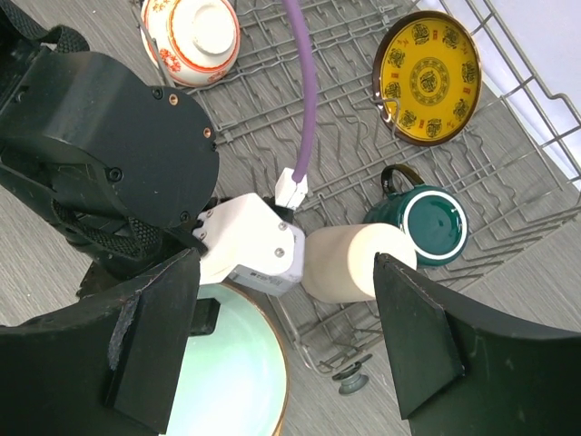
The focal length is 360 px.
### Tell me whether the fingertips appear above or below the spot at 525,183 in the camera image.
below

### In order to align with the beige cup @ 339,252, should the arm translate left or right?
right

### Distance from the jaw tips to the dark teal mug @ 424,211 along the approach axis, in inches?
roughly 5.8 inches

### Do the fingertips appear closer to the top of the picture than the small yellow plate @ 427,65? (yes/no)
no

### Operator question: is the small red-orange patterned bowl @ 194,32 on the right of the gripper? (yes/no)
no

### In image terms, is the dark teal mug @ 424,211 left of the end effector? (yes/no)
no

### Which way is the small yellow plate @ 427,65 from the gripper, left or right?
right

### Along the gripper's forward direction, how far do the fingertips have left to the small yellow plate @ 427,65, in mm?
roughly 320 millimetres

